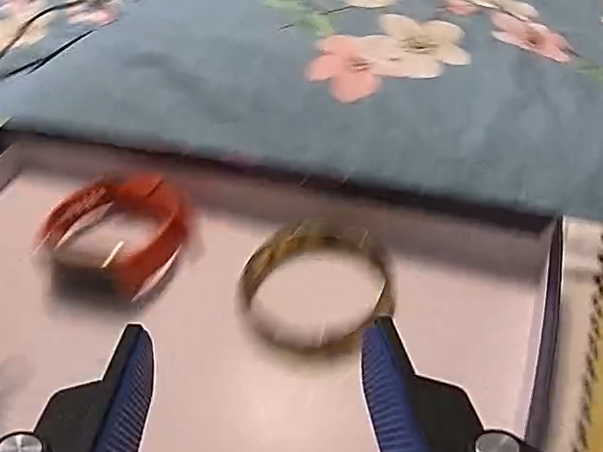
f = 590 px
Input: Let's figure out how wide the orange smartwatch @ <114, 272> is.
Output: 6.7 cm
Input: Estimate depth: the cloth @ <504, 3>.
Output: 61.2 cm
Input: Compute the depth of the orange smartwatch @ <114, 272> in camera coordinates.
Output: 24.1 cm
